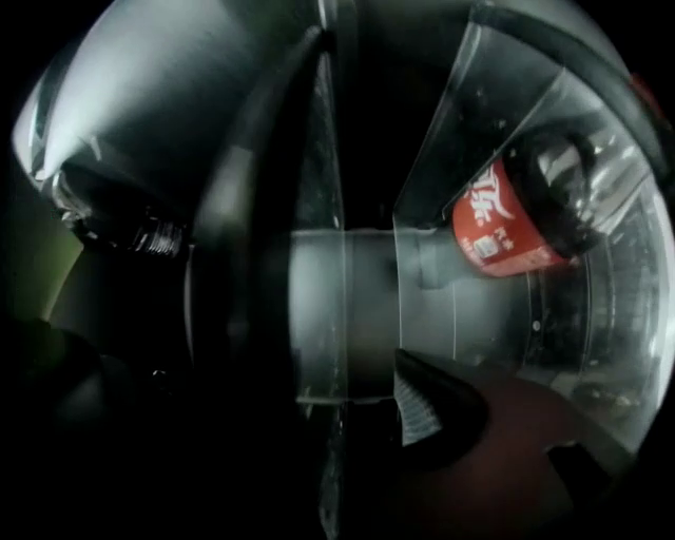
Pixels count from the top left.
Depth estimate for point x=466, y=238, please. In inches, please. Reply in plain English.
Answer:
The distance from the camera to point x=466, y=238 is 3.0 inches.
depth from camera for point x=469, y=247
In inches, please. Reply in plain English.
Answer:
Measured from the camera, point x=469, y=247 is 3.0 inches away.
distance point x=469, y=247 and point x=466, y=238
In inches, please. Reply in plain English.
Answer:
The distance from point x=469, y=247 to point x=466, y=238 is 0.2 inches.
